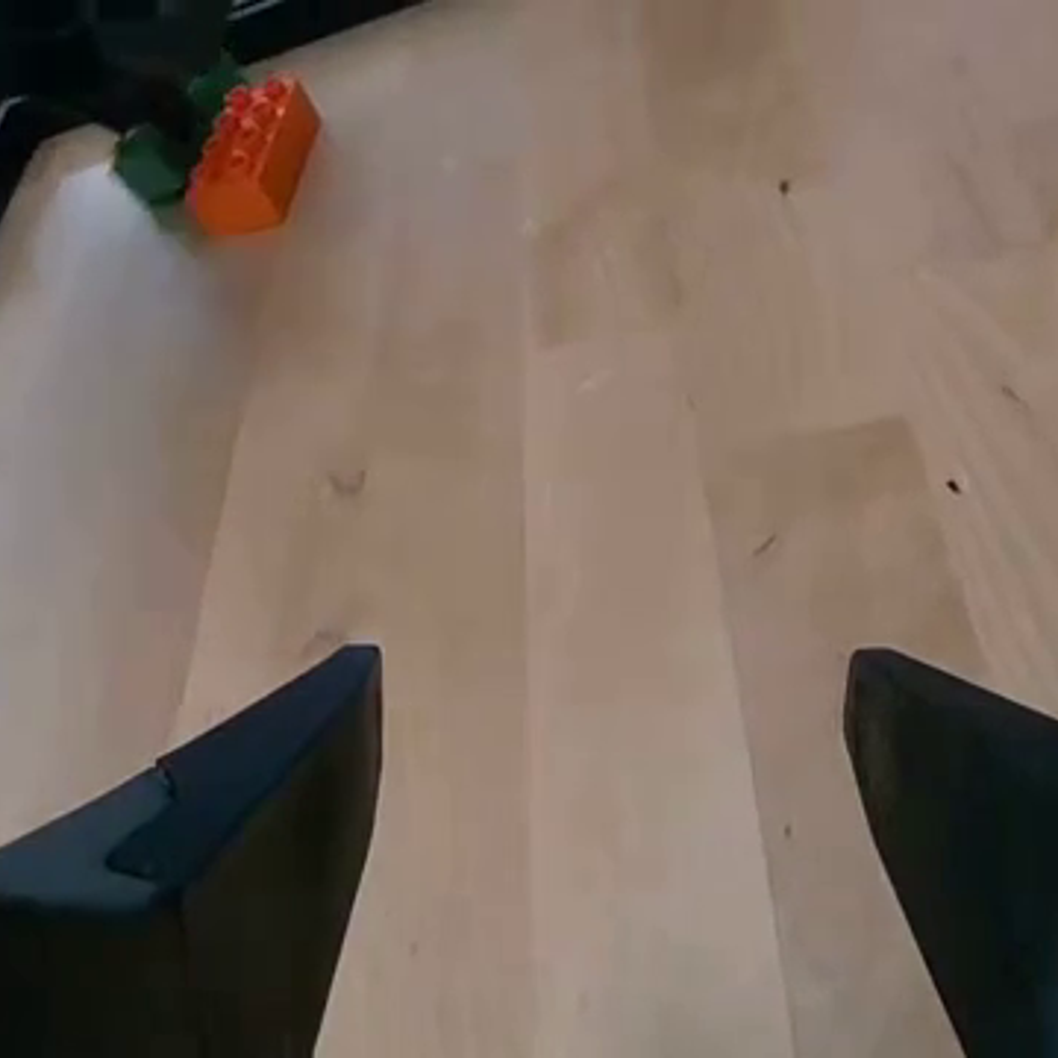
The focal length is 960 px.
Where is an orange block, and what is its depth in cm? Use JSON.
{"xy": [248, 171], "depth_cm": 34.4}
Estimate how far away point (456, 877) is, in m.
0.20
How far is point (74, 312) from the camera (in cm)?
36.6
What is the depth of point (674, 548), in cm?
22.3
